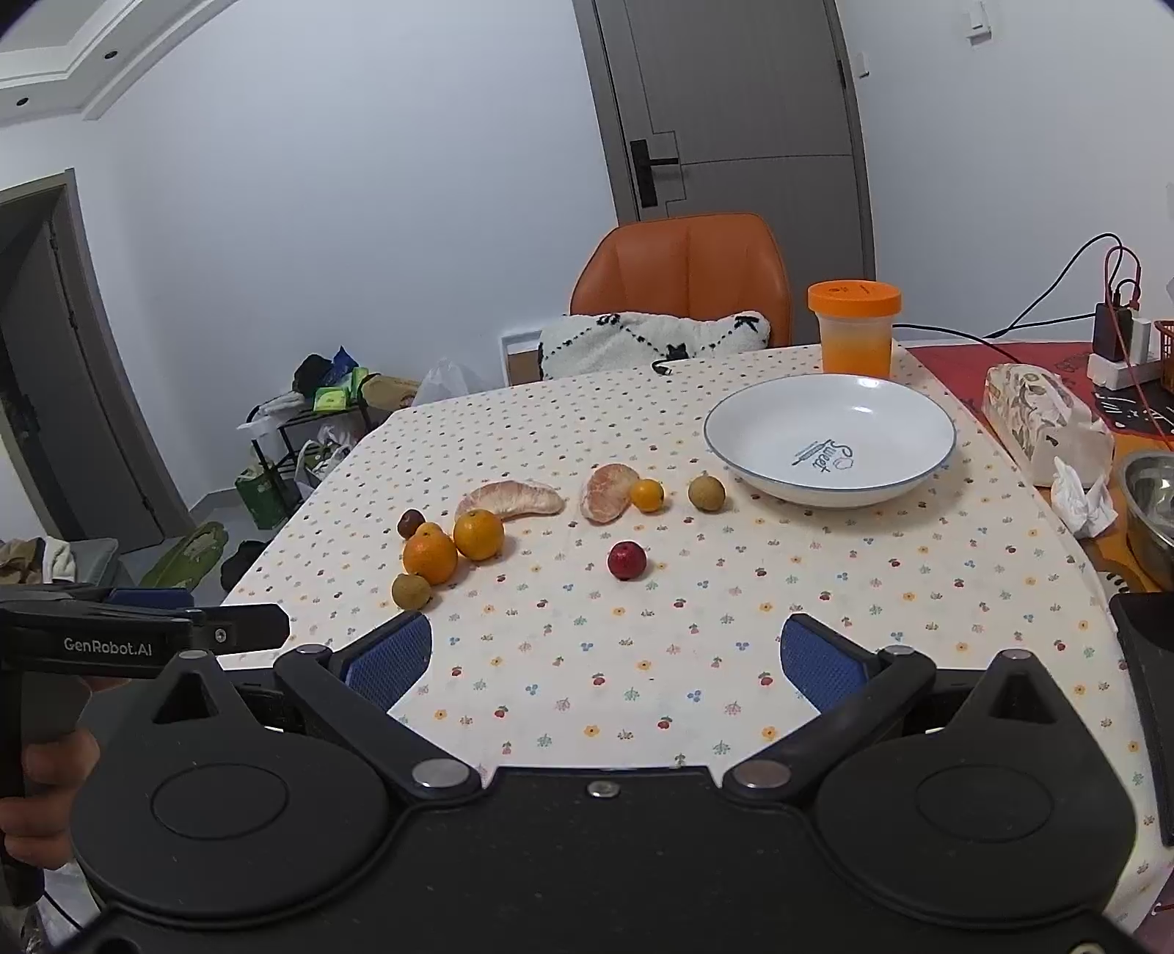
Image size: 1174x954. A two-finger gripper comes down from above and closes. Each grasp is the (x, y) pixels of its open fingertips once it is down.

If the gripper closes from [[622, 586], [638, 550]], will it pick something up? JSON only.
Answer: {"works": true}

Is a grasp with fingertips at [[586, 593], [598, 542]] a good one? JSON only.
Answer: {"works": false, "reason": "misses"}

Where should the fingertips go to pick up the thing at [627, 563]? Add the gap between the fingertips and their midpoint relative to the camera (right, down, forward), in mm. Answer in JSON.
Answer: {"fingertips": [[589, 567], [670, 567]], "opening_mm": 53, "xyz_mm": [17, 53, 351]}

